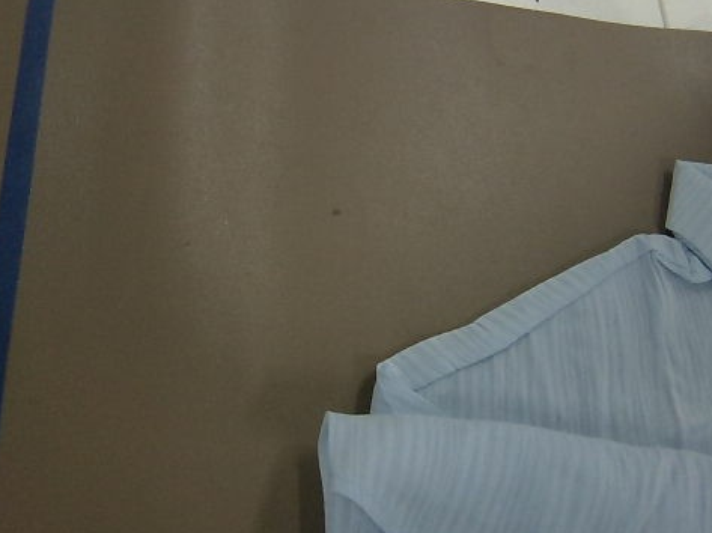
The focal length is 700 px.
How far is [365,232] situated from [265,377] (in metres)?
0.071

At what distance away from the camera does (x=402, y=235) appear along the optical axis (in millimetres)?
290

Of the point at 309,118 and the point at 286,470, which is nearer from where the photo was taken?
the point at 286,470

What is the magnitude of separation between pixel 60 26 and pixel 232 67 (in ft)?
0.226

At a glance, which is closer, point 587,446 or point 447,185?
point 587,446

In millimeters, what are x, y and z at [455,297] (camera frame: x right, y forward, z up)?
(41, 288, -13)

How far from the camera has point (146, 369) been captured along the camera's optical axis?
24.7 cm

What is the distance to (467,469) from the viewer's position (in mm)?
246

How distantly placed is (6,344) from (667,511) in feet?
0.814

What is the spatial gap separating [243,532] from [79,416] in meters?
0.067

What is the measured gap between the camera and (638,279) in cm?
31.3

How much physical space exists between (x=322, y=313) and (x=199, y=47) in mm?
124

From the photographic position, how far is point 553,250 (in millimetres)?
308

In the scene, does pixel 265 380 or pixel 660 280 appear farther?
pixel 660 280

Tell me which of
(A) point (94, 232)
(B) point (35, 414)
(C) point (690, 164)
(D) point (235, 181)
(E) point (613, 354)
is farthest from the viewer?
(C) point (690, 164)

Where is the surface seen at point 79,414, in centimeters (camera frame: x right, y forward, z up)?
(-9.3, 23.7, -5.0)

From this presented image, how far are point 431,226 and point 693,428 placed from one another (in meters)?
0.141

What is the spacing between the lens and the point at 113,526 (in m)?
0.230

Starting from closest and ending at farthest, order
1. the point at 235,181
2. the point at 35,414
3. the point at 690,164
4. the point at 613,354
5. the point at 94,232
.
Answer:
the point at 35,414 < the point at 94,232 < the point at 235,181 < the point at 613,354 < the point at 690,164

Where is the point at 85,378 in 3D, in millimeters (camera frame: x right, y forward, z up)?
(-92, 241, -38)

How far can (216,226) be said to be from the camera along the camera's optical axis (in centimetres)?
27.0

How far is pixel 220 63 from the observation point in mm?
292

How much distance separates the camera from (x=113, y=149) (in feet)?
0.880
